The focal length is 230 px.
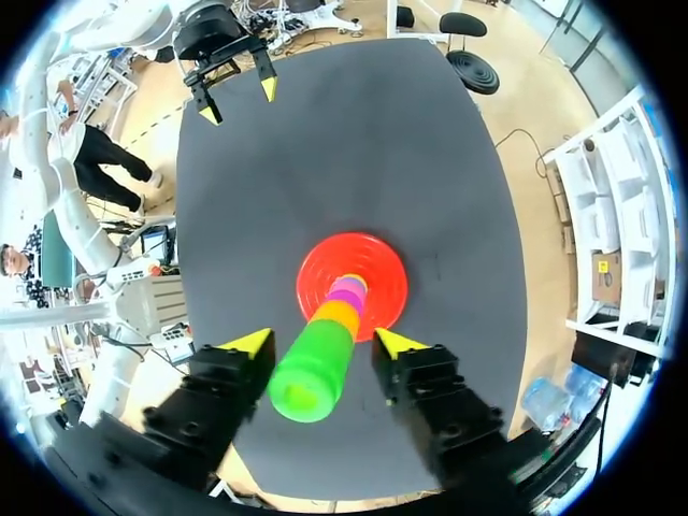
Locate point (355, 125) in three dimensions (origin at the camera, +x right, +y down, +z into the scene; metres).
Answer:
(0.043, -0.226, 0.363)

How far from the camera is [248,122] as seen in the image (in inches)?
15.80

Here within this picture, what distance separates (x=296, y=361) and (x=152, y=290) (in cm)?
64.2

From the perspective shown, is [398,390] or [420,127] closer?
[398,390]

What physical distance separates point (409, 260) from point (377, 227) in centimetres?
7.2

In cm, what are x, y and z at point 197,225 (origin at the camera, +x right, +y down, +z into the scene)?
(-27.7, -5.4, 41.1)

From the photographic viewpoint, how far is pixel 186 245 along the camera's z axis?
0.414m

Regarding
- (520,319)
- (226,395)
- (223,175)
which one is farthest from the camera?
(223,175)

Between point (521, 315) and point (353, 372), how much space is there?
32.8 centimetres

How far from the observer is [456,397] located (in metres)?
0.062

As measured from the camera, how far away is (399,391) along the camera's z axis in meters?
0.080

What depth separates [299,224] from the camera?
0.372 meters

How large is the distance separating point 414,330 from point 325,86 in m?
0.488

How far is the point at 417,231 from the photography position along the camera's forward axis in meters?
0.339

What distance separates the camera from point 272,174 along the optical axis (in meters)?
0.385

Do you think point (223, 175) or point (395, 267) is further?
point (223, 175)

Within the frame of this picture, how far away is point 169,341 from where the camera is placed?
0.463 m

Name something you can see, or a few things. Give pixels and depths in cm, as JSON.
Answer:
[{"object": "green cylinder", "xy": [312, 377], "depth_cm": 8.5}]
